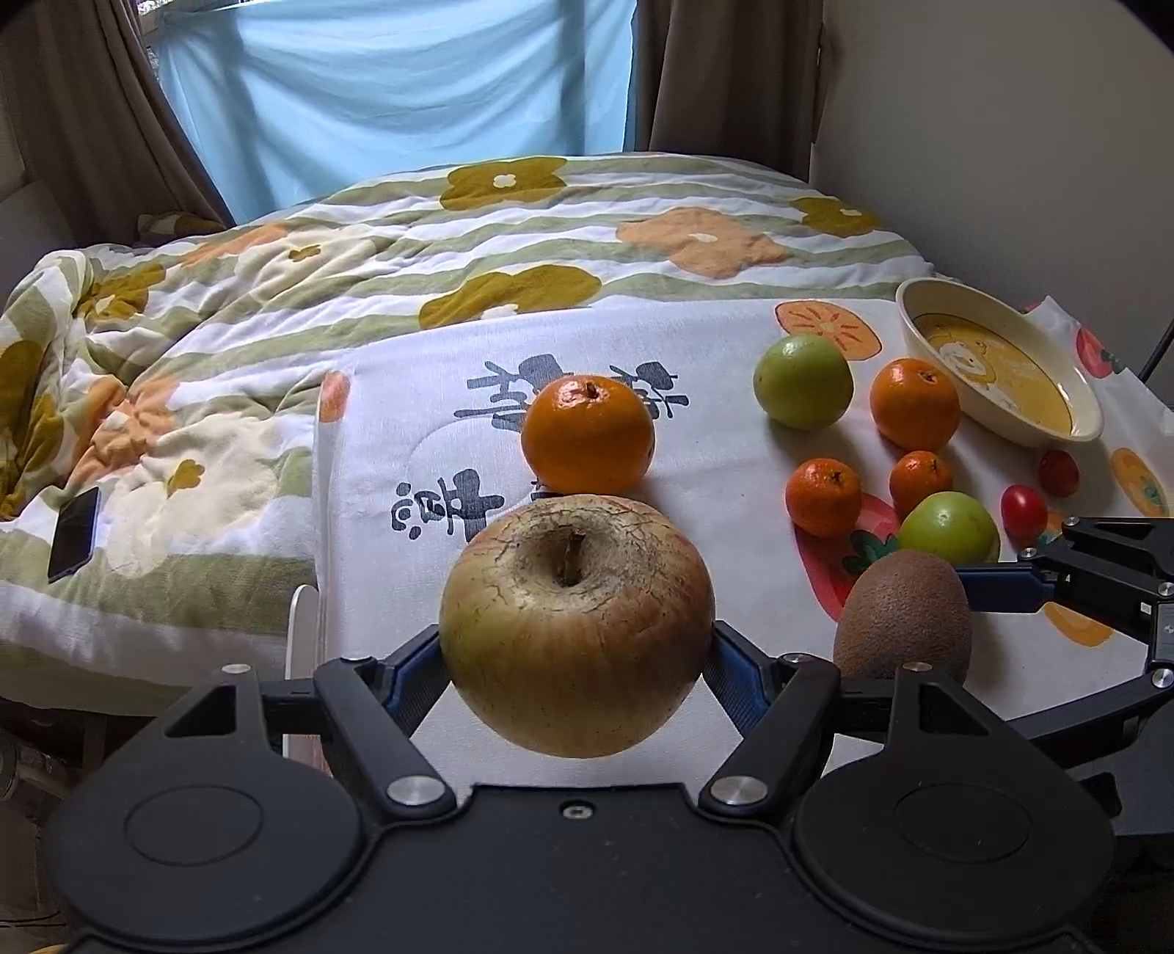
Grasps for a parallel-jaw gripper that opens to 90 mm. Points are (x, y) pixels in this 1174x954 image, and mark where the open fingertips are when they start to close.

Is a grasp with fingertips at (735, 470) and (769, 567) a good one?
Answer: No

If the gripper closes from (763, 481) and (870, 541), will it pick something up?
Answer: Yes

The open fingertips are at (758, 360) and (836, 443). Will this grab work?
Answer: Yes

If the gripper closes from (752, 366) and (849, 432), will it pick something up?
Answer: Yes

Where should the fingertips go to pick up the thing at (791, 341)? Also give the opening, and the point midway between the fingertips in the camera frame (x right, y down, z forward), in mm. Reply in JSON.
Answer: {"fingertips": [[735, 374], [862, 423]], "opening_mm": 77, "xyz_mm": [122, -61, 280]}

